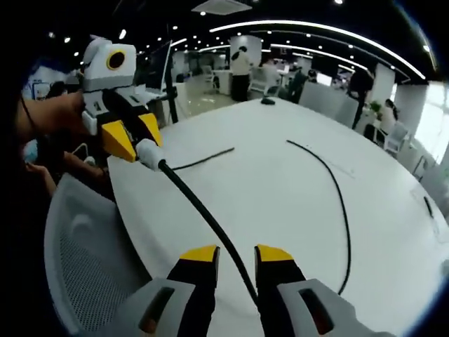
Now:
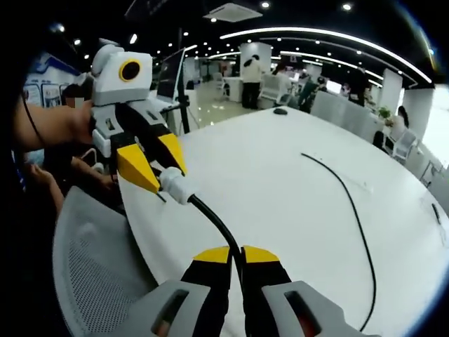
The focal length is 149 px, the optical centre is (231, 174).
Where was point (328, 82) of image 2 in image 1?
[319, 75]
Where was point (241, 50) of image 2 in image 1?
[231, 43]
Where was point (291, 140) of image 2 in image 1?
[277, 129]
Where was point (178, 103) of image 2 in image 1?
[165, 94]
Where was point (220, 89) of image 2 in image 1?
[210, 82]
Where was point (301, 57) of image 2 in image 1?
[291, 50]
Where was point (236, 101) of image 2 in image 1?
[225, 94]
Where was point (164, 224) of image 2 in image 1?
[152, 209]
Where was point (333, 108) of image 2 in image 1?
[322, 100]
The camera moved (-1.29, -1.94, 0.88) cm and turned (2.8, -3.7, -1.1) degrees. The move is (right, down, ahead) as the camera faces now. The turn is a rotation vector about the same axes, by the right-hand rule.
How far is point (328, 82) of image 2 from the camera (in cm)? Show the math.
Same point in image 1: (319, 75)
Lens distortion: too large to triangulate
Estimated depth ≈ 246.0 cm
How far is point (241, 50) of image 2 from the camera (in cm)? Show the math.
Same point in image 1: (231, 43)
Lens distortion: too large to triangulate
Estimated depth ≈ 417.5 cm
